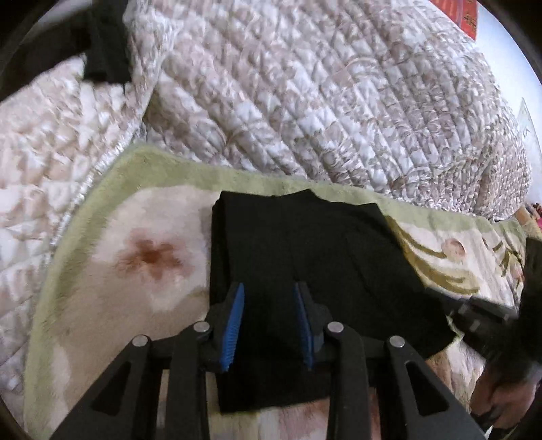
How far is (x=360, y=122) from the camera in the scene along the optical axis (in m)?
0.281

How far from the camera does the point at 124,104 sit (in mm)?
201

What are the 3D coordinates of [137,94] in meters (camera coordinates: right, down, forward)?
(-0.181, -0.192, 0.199)

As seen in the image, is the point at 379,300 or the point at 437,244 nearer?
the point at 379,300

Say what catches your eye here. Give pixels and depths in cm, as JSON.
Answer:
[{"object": "pants", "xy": [305, 257], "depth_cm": 16.0}, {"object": "floral blanket", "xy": [112, 304], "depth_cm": 11.5}, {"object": "quilted bed", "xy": [338, 84], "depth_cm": 24.8}]

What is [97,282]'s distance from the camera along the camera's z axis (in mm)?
118

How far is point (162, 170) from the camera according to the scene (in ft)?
0.757

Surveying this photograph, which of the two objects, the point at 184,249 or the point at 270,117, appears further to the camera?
the point at 270,117

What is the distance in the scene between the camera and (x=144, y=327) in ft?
0.381

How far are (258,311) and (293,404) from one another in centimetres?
7.7

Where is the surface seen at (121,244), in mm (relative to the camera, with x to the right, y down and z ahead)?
(-128, 11, 149)

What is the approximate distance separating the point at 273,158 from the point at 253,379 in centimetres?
28.3

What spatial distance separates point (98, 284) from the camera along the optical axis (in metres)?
0.118

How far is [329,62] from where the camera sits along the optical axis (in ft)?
0.746

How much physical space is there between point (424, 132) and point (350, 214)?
27.8 cm

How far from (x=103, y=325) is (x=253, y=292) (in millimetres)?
114

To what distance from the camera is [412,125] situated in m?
0.277

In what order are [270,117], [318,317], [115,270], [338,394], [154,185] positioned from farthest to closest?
[270,117] > [154,185] > [115,270] > [318,317] > [338,394]
